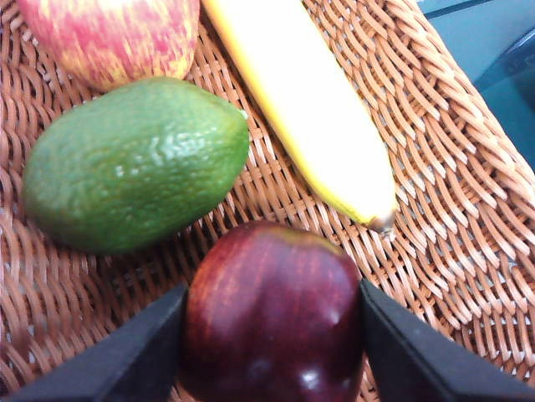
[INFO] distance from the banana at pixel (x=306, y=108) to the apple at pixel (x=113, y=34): 7.6cm
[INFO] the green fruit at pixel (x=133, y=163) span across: 5.5cm
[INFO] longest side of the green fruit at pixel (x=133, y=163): 8.3cm
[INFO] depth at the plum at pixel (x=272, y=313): 9.6cm
